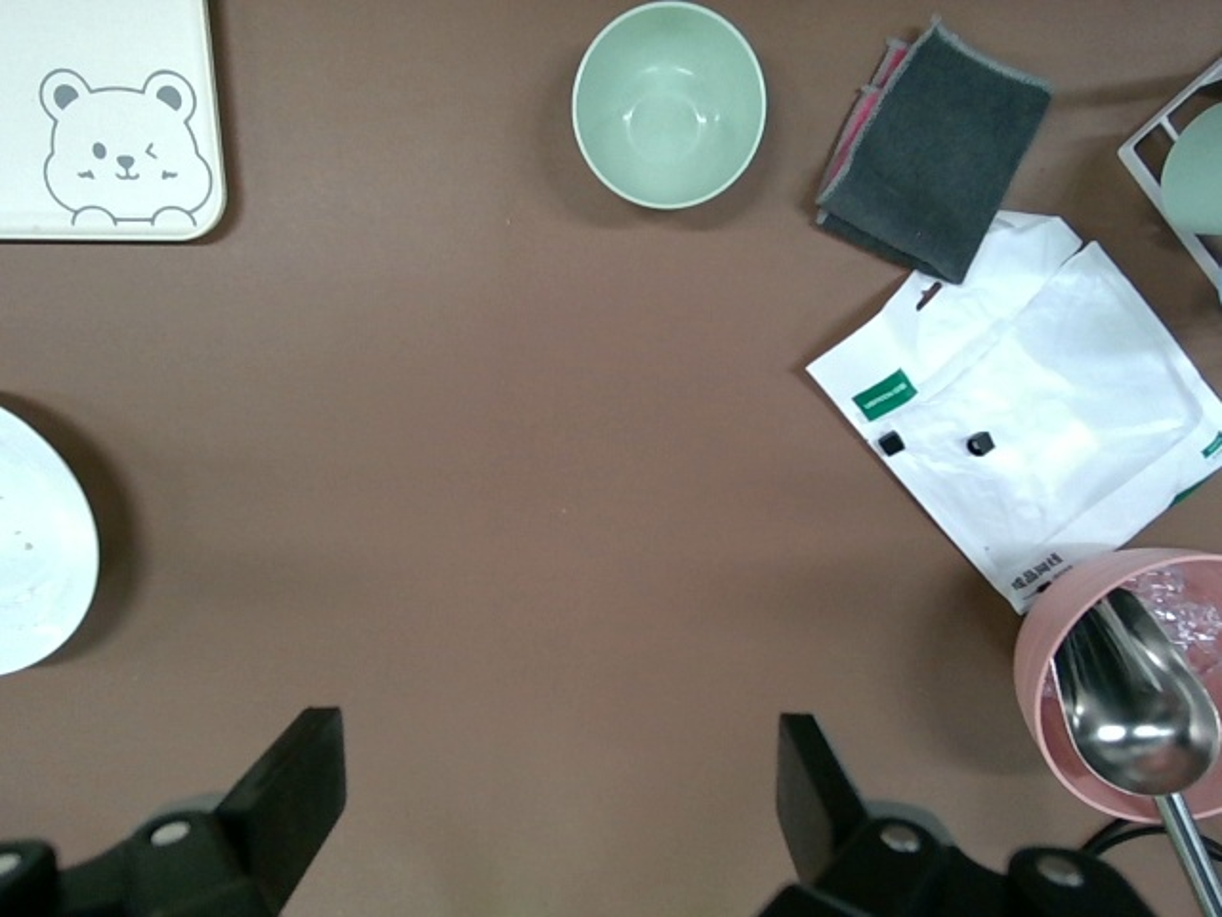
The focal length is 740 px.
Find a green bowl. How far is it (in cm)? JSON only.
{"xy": [669, 100], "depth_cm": 49.0}
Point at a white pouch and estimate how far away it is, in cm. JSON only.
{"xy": [1032, 409], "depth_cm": 53.5}
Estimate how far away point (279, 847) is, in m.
0.120
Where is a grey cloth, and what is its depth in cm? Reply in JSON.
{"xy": [936, 146], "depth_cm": 49.1}
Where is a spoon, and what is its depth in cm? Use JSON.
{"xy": [1137, 709], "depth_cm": 51.5}
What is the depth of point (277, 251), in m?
0.522
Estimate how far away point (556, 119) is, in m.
0.503
